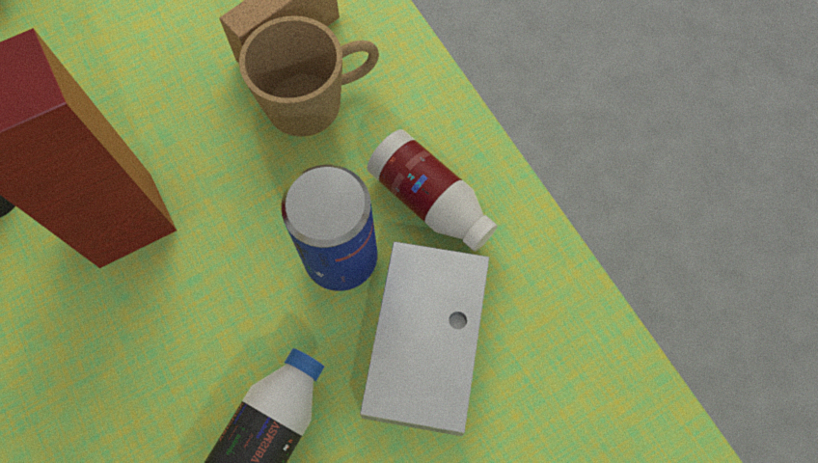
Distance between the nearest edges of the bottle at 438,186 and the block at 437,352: 0.5 cm
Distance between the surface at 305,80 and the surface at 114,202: 22.9 cm
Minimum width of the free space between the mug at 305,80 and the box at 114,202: 11.3 cm
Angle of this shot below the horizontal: 69 degrees
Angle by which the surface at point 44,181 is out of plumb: 0 degrees
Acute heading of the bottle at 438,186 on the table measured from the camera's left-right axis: 44 degrees
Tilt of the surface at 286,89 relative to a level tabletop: 0 degrees
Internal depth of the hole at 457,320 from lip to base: 1.2 cm
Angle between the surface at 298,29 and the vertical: 6 degrees
